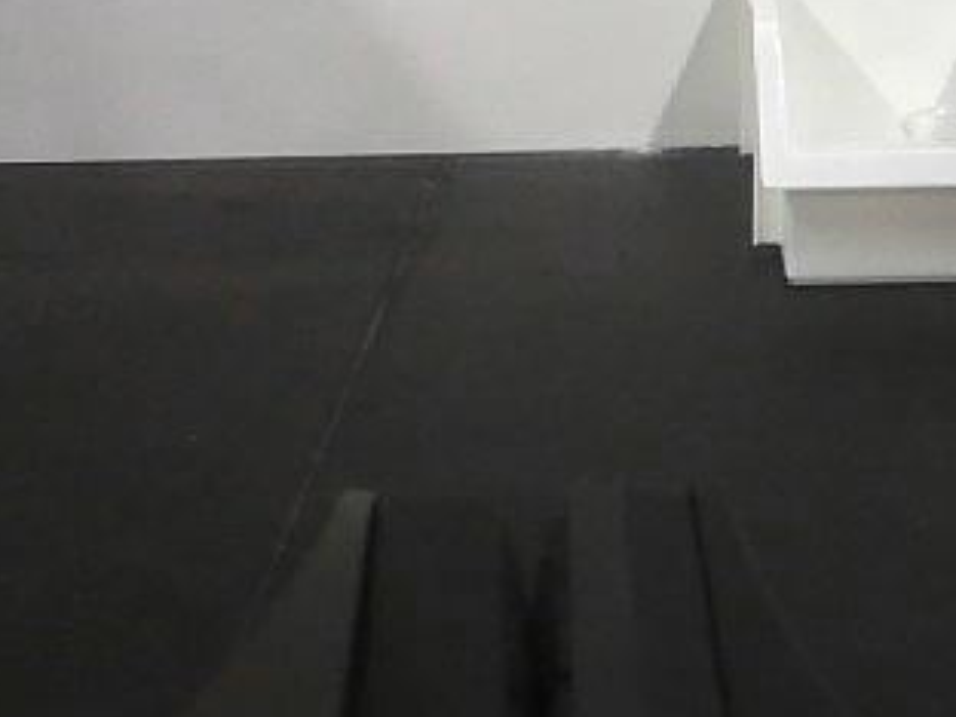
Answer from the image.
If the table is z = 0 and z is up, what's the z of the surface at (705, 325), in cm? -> It's 0.0 cm up.
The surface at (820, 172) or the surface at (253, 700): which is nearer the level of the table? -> It's the surface at (820, 172).
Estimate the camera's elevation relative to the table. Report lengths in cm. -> The camera is at 26.9 cm.
